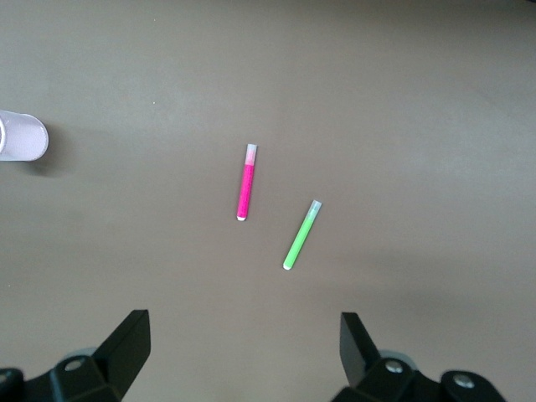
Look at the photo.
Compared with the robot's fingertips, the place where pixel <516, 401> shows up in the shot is lower.
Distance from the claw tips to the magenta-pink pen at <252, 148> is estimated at 0.416 m.
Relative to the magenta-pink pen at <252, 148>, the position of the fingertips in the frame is lower.
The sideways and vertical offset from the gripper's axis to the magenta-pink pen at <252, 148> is 0.015 m to the left and 0.105 m up.
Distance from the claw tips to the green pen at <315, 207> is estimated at 0.407 m.
